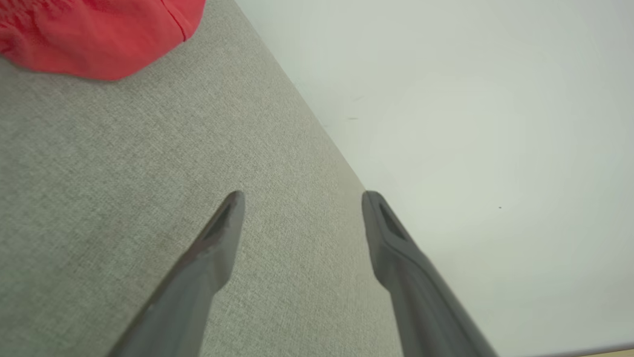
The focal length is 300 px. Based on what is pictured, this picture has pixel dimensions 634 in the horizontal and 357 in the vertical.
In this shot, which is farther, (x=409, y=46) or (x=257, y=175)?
(x=409, y=46)

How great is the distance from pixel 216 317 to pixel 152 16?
15.5 centimetres

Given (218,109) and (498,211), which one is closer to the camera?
(218,109)

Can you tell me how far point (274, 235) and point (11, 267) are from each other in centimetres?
14.0

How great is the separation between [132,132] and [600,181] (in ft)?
2.769

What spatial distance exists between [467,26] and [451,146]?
22.6 cm

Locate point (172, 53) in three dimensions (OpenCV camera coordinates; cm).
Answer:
(-9.6, -8.3, 18.8)

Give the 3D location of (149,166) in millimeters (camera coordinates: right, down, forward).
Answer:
(-86, -6, 146)

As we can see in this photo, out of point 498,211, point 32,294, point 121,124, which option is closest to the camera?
point 32,294

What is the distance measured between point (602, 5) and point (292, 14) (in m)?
0.473

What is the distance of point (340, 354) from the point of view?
232mm

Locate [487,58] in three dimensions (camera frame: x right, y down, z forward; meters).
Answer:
(0.282, -0.199, 0.497)

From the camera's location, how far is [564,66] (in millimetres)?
498

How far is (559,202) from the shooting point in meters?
0.677

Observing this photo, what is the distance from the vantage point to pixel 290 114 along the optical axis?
31.2 cm

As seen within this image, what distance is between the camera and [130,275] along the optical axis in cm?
12.5

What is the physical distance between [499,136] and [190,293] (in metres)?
0.653

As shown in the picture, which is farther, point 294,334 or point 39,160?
point 294,334

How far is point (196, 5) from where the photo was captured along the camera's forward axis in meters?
0.177

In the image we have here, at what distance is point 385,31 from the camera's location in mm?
482

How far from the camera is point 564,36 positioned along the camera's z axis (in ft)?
1.541

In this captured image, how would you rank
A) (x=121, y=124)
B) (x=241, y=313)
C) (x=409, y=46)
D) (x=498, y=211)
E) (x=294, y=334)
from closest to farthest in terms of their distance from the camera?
(x=121, y=124) < (x=241, y=313) < (x=294, y=334) < (x=409, y=46) < (x=498, y=211)

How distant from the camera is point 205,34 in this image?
0.753 feet
